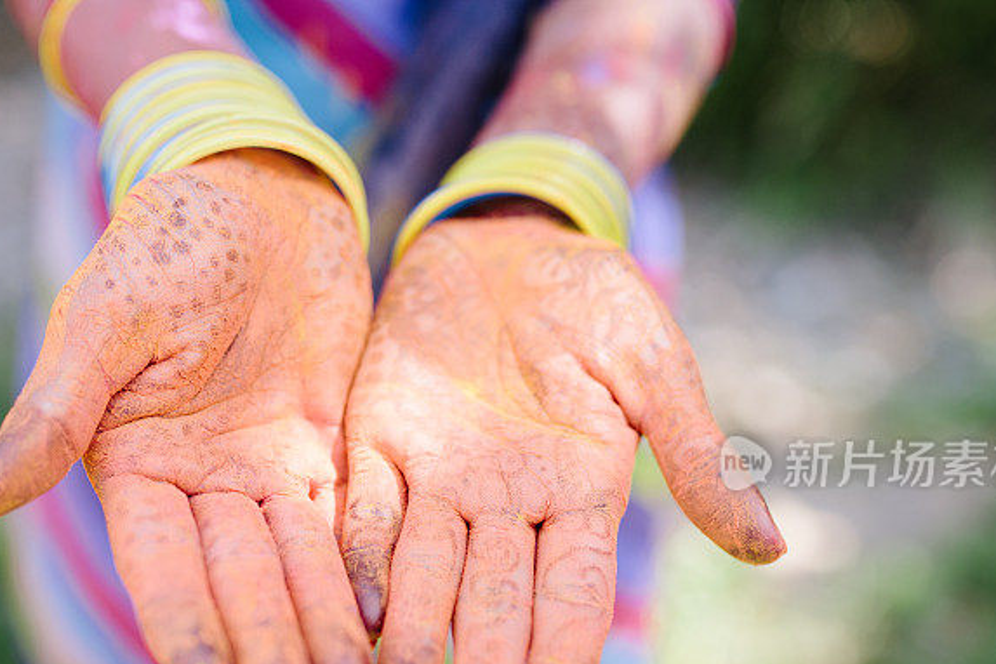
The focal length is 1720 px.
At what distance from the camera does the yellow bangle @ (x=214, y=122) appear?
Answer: 45.8 cm
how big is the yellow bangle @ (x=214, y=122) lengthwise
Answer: 6.6 cm
